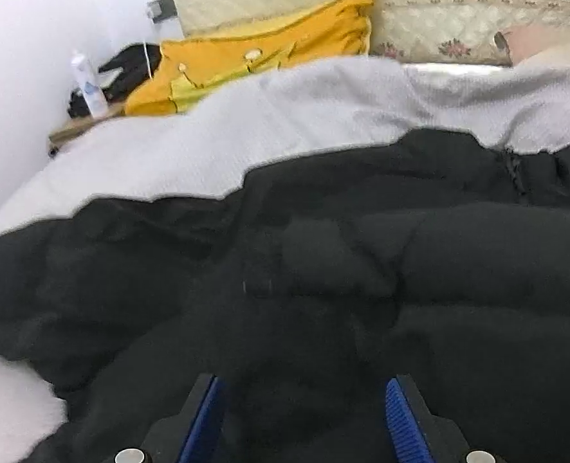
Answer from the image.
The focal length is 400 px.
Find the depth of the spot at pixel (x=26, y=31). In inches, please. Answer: Around 39.8in
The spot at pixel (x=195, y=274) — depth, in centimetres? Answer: Around 26.6cm
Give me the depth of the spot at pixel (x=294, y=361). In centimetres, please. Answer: Around 15.2cm
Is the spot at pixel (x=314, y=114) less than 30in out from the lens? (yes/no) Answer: Yes
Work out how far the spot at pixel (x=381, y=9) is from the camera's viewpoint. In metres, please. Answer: Around 0.809m
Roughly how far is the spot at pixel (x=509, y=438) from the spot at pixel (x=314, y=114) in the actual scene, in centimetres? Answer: Around 42.1cm
